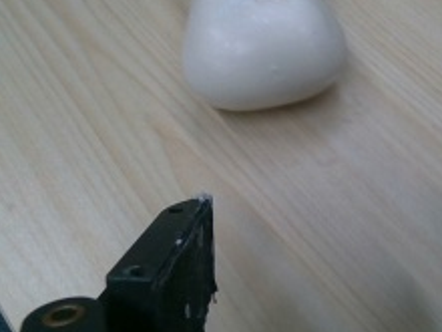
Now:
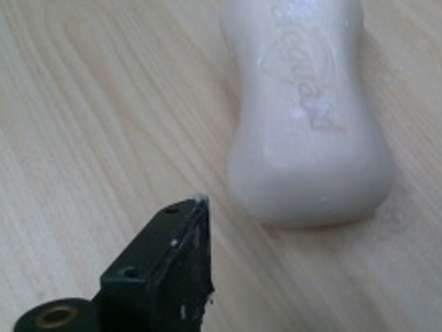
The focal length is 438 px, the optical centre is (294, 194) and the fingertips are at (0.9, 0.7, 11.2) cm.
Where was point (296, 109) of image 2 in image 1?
out of view
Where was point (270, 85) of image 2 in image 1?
out of view
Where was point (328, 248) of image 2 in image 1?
[291, 135]
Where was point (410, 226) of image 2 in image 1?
[373, 107]
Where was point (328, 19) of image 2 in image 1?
out of view
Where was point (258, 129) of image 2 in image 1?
[203, 10]
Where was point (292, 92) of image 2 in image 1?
out of view
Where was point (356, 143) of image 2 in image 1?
[301, 10]
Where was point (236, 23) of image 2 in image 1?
out of view
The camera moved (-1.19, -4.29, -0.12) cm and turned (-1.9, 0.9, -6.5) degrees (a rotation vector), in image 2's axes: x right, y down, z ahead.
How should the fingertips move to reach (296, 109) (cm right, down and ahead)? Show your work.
Same point in image 1: out of view, so can't triangulate
Estimated depth ≈ 12.9 cm
Right of the camera = (x - centre x) · depth / focal length = (296 - 294) · 12.9 / 438 = 0.1 cm
Down from the camera = (y - centre y) · depth / focal length = (109 - 194) · 12.9 / 438 = -2.5 cm
Offset = (right, down, depth) - fingertips = (0.1, -2.5, 12.9) - (0.9, 0.7, 11.2) = (-0.8, -3.2, 1.7) cm
Between the fingers? no
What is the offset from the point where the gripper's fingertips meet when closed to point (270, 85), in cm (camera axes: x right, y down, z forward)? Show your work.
Same point in image 1: out of view, so can't triangulate
Estimated depth ≈ 13.3 cm
Right of the camera = (x - centre x) · depth / focal length = (270 - 294) · 13.3 / 438 = -0.7 cm
Down from the camera = (y - centre y) · depth / focal length = (85 - 194) · 13.3 / 438 = -3.3 cm
Offset = (right, down, depth) - fingertips = (-0.7, -3.3, 13.3) - (0.9, 0.7, 11.2) = (-1.6, -4.0, 2.1) cm
Between the fingers? no
